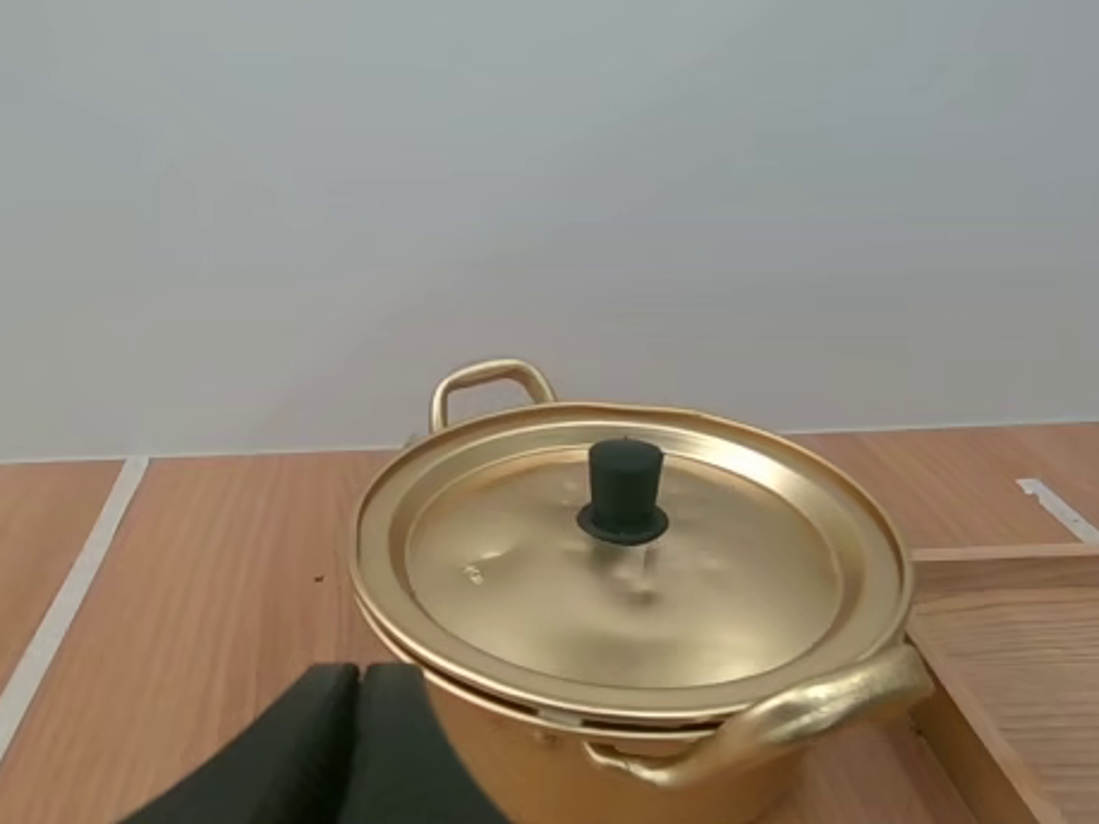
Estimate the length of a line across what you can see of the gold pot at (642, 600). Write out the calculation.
Actual span ~ 18.7 cm
Edge pixels: (476, 365), (784, 790)
Apparent span = sqrt((784 - 476)**2 + (790 - 365)**2) = 525 px
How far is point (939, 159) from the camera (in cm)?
43.5
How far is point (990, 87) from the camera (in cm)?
41.9
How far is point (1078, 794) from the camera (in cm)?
27.6
